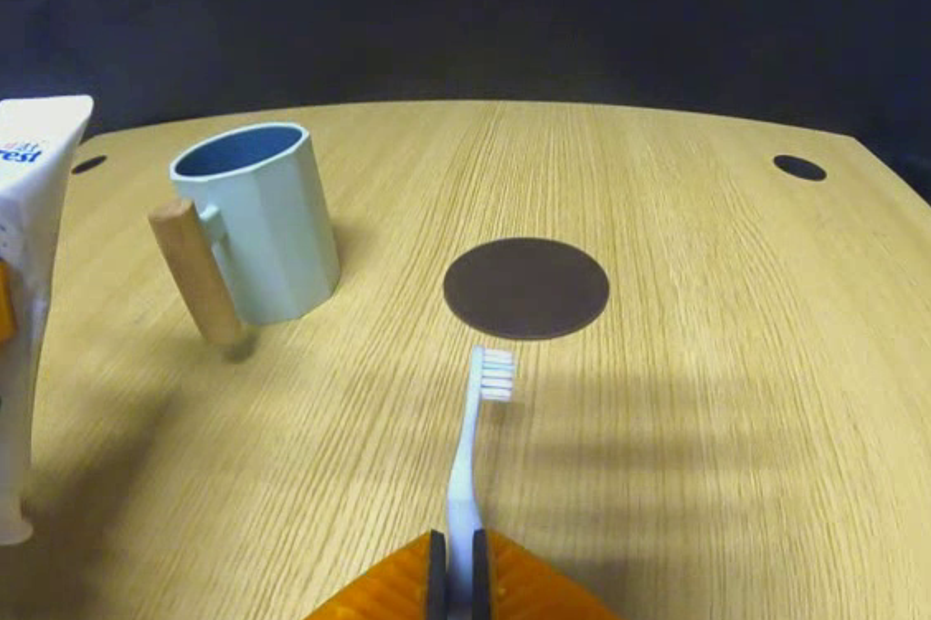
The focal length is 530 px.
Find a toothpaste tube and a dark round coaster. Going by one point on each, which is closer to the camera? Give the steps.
Toothpaste tube: pixel (9, 210), depth ≈ 11.5 cm
Dark round coaster: pixel (522, 284), depth ≈ 28.9 cm
Compare the depths: 11.5 < 28.9
Closer to the camera: toothpaste tube
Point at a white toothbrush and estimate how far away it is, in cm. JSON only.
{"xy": [486, 361], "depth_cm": 20.1}
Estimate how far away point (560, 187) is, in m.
0.376
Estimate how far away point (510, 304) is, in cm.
27.7
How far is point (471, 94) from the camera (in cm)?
54.4
